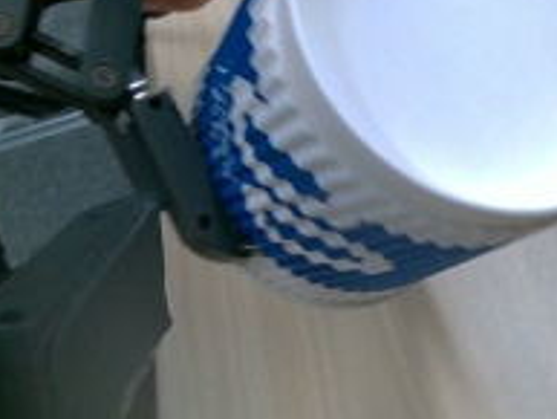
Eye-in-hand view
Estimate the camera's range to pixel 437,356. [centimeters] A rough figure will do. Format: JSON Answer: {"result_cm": 21}
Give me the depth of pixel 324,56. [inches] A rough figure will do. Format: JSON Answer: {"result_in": 3}
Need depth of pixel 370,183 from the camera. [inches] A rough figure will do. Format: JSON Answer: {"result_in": 3}
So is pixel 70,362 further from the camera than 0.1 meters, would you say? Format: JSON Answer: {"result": false}
